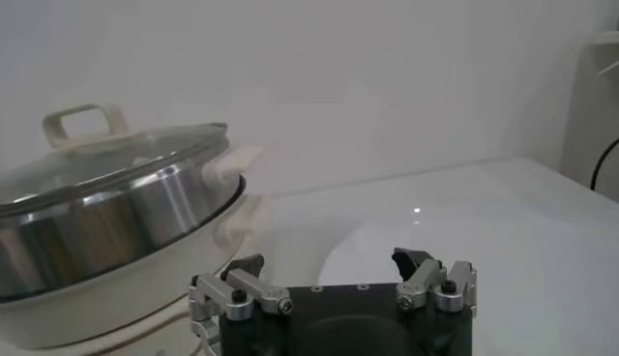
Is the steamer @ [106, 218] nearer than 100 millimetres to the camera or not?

No

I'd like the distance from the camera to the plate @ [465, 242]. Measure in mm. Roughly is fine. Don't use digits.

Four hundred thirty millimetres

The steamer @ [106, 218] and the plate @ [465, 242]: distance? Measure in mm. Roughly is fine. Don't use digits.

Four hundred fifteen millimetres

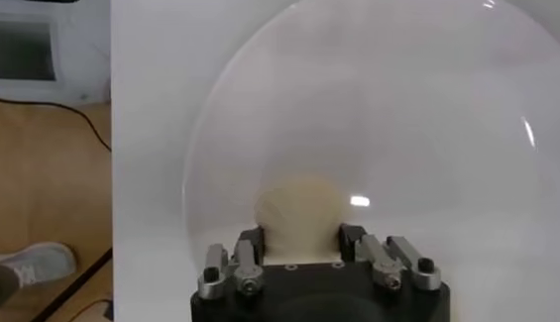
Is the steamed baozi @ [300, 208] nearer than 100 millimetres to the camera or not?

No

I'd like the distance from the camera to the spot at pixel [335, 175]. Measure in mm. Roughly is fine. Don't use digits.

Two hundred forty-nine millimetres

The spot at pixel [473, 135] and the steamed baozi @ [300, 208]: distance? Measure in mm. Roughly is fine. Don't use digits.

One hundred forty-eight millimetres

